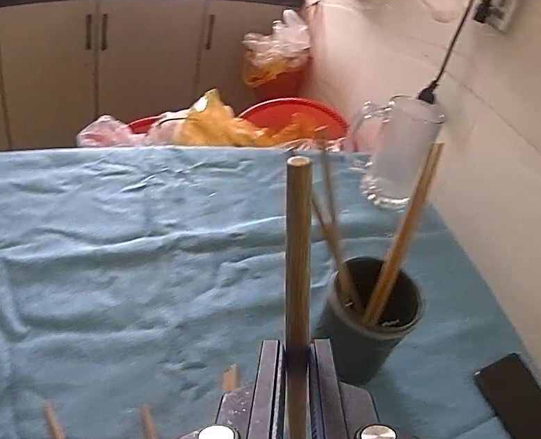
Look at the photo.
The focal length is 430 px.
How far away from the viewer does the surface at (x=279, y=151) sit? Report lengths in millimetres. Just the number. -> 667
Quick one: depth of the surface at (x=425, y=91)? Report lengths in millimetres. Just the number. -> 757
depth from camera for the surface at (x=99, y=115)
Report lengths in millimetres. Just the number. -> 1469
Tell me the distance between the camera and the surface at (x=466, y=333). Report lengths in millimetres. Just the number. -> 449
